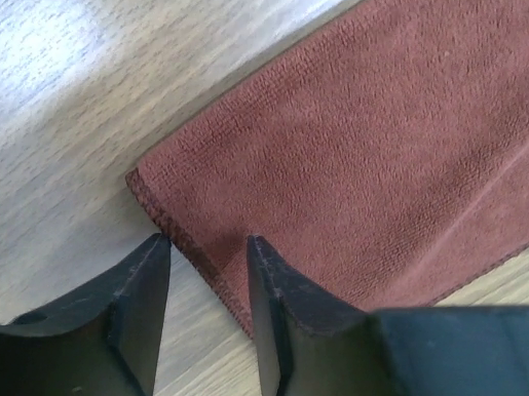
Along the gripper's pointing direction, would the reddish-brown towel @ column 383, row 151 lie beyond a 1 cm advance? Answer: Yes
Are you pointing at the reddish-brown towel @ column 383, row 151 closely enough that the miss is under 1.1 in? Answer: No
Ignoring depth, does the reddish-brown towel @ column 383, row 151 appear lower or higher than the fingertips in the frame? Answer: Higher
